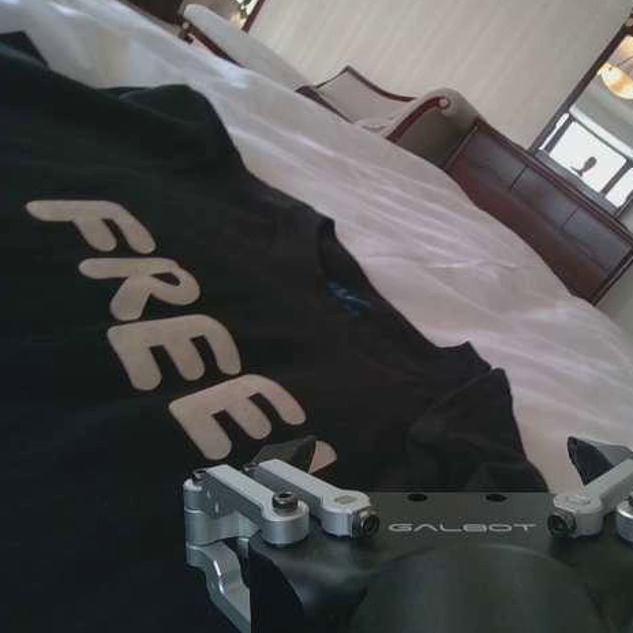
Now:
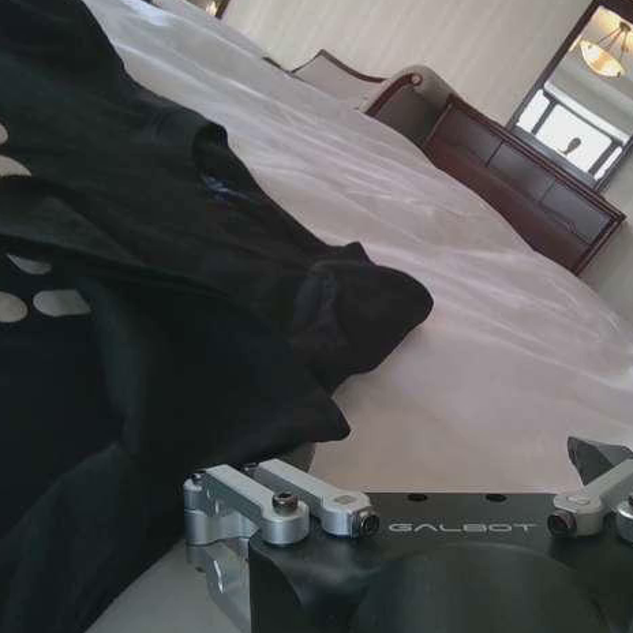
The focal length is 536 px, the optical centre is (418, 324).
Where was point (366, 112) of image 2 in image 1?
[393, 136]
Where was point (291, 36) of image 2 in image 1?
[317, 50]
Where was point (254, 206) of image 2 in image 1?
[378, 315]
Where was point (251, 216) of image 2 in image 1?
[377, 326]
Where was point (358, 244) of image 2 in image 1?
[468, 345]
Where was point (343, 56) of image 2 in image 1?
[368, 73]
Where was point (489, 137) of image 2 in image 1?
[513, 161]
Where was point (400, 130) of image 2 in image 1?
[424, 150]
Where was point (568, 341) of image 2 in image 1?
out of view
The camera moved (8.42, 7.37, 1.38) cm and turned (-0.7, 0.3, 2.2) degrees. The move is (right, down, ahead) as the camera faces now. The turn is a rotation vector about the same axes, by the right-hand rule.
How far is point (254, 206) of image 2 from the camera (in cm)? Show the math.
In image 1: (378, 315)
Lens distortion: small
Corrected for the turn = (378, 315) rotated by (0.7, -0.3, -2.2) degrees = (375, 310)
Shift in x = 375 - 254 = 121 px
Pixels from centre = 375 - 418 = -43 px
Depth = (focal length * move right - pixels from centre * move ahead) / shift = (536 * 8.42 - (-43) * 1.38) / 121 = (4513.12 - (-59.34)) / 121 = 4572.46 / 121 = 37.8 cm
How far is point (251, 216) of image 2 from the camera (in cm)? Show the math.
In image 1: (377, 326)
Lens distortion: small
Corrected for the turn = (377, 326) rotated by (0.7, -0.3, -2.2) degrees = (374, 321)
Shift in x = 374 - 251 = 123 px
Pixels from centre = 374 - 418 = -44 px
Depth = (focal length * move right - pixels from centre * move ahead) / shift = (536 * 8.42 - (-44) * 1.38) / 123 = (4513.12 - (-60.72)) / 123 = 4573.84 / 123 = 37.2 cm
